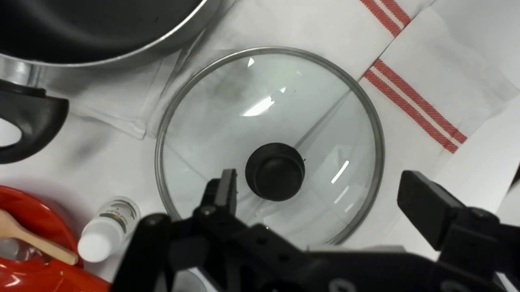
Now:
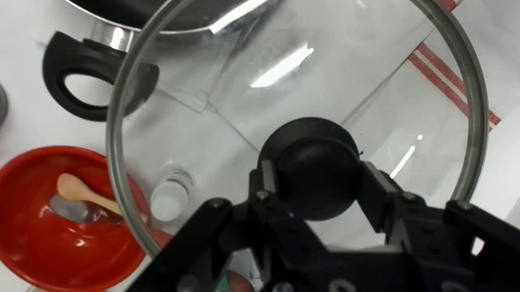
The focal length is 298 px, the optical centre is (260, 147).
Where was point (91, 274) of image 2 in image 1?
out of view
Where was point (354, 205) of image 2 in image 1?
[314, 234]
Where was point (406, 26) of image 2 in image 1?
[358, 42]
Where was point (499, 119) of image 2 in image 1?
[465, 137]
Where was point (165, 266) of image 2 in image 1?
on the gripper
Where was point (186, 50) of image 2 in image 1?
[119, 74]
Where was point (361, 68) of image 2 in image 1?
[312, 88]
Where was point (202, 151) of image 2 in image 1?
[145, 181]
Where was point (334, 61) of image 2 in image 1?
[282, 81]
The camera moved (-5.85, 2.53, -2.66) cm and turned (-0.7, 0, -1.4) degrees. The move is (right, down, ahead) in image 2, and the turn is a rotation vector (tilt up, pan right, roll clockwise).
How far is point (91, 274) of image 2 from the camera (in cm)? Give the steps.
In image 1: out of view, so can't triangulate
Depth by eye ≈ 34.7 cm
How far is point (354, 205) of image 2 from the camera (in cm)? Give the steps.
In image 1: (314, 234)
Lens distortion: small
Without the rotation = (314, 234) rotated by (0.7, 0, 1.4) degrees = (312, 231)
Shift in x = 312 − 354 = -42 px
Pixels from centre = 312 − 260 = 52 px
Depth = (focal length × move right − pixels from centre × move ahead) ÷ shift = (298 × (-5.85) − 52 × (-2.66)) ÷ (-42) = (-1743.3 − (-138.32)) ÷ (-42) = -1604.98 ÷ (-42) = 38.2 cm
